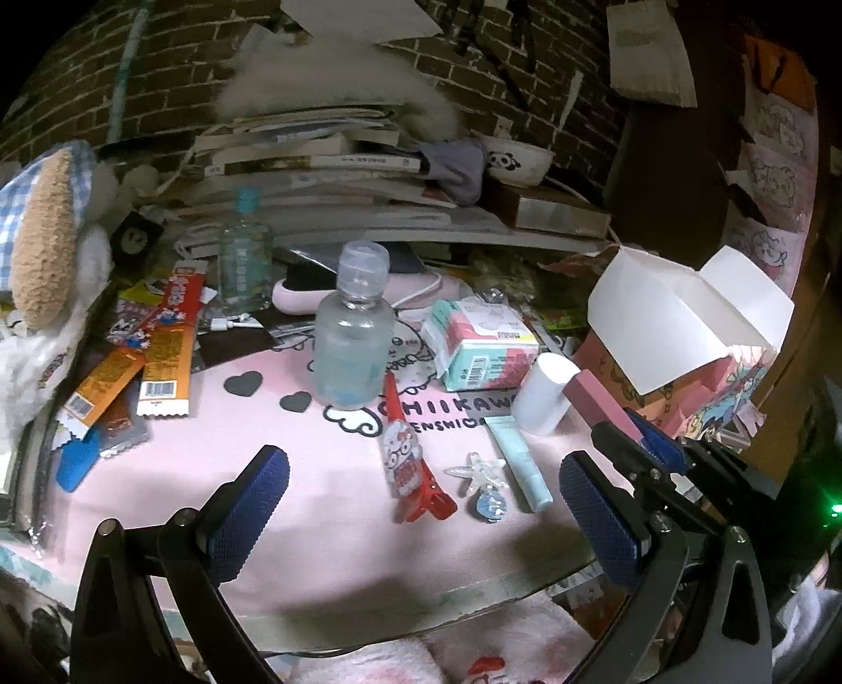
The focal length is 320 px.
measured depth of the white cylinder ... 21.9 cm
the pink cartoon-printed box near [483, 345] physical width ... 8.4 cm
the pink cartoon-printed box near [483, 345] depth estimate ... 22.8 cm
